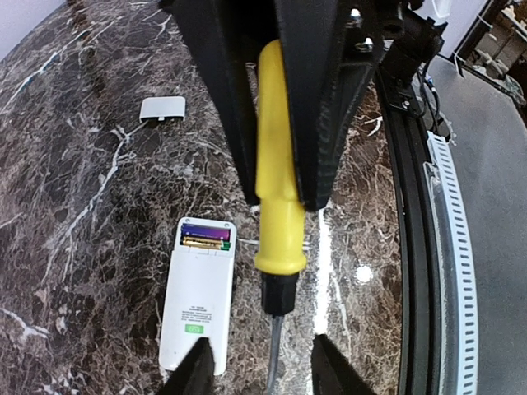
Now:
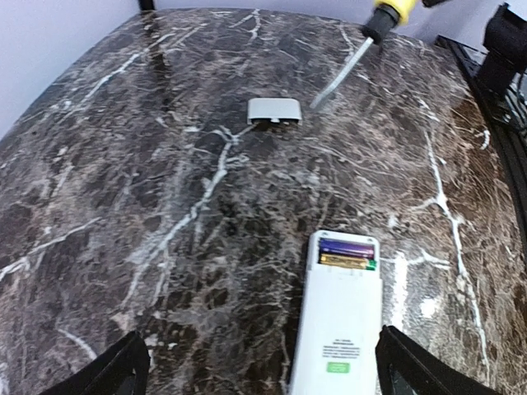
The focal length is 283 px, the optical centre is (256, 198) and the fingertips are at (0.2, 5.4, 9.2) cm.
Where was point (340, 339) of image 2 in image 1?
[195, 306]
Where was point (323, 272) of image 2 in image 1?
[183, 252]
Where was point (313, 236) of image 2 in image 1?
[179, 222]
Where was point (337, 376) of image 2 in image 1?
[193, 335]
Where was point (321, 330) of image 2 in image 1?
[181, 299]
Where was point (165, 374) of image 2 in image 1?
[74, 335]
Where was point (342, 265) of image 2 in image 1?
[200, 246]
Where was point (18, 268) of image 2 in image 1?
out of view
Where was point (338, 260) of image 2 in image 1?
[197, 242]
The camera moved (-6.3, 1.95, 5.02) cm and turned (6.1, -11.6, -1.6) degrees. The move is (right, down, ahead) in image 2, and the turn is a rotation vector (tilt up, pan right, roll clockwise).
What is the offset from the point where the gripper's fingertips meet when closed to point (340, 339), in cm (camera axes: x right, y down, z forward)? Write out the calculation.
In image 1: (195, 306)
Lens distortion: too large to triangulate
Depth by eye ≈ 16.1 cm
Right of the camera ≈ 5.4 cm
Down from the camera ≈ 9.0 cm
From the fingertips = (right, down, depth) - fingertips = (5.4, 9.0, 16.1) - (0.2, 5.4, 9.2) = (5.2, 3.6, 6.9) cm
Between the fingers? no
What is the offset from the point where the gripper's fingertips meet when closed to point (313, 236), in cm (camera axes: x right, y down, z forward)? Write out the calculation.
In image 1: (179, 222)
Lens distortion: small
With the camera's turn undone = (179, 222) rotated by (-6.1, 11.6, 1.6) degrees = (236, 250)
Parallax in x = 236 - 313 = -77 px
Pixels from centre = 236 - 256 = -20 px
Depth = (focal length × move right - pixels from centre × move ahead) / parallax = (283 × (-6.3) - (-20) × 5.02) / (-77) = (-1782.9 - (-100.4)) / (-77) = -1682.5 / (-77) = 21.9 cm
Right of the camera = (x - centre x) × depth / focal length = (313 - 256) × 21.9 / 283 = 4.4 cm
Down from the camera = (y - centre y) × depth / focal length = (236 - 198) × 21.9 / 283 = 2.9 cm
From the fingertips = (right, down, depth) - fingertips = (4.4, 2.9, 21.9) - (0.2, 5.4, 9.2) = (4.2, -2.5, 12.7) cm
Between the fingers? no
